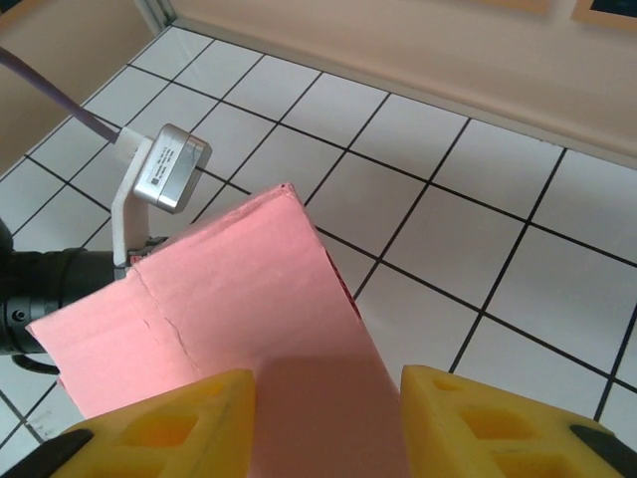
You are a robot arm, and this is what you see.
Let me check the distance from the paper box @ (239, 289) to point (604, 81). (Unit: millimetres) 414
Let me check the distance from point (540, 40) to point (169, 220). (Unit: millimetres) 413
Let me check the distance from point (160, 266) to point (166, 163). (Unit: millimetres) 126
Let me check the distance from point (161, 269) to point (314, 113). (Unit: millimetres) 424
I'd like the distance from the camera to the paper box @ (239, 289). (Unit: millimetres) 90
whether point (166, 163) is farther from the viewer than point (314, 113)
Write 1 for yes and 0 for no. 0
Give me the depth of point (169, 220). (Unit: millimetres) 439
